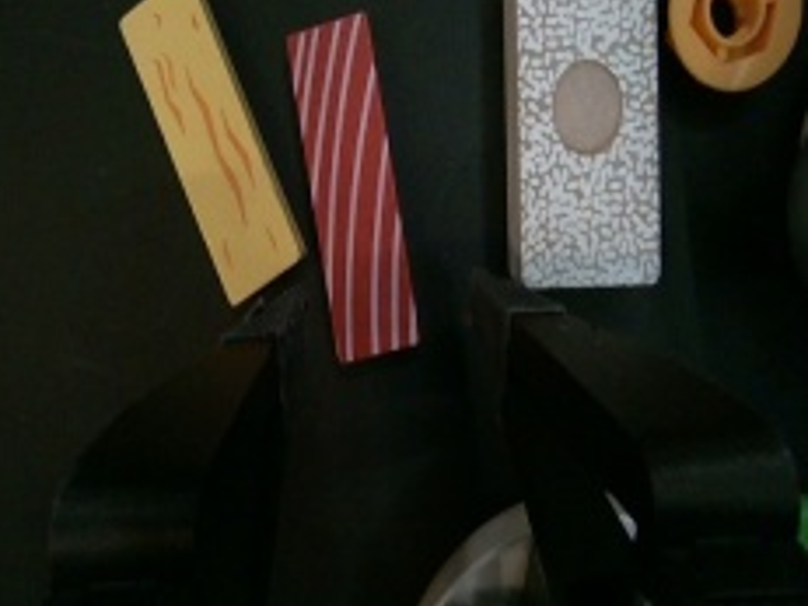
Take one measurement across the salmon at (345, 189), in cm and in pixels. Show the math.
True size ≈ 2.2 cm
Edge pixels: (313, 195), (392, 182)
Size in pixels = sqrt((392 - 313)^2 + (195 - 182)^2) = 80 px
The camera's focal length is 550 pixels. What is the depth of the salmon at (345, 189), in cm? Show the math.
Depth = focal length * true size / size in pixels = 550 * 2.2 / 80 = 15.1 cm
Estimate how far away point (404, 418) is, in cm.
15.8
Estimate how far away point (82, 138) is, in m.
0.17
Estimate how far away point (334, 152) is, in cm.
14.9
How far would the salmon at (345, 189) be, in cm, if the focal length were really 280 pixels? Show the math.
Depth = focal length * true size / size in pixels = 280 * 2.2 / 80 = 7.7 cm
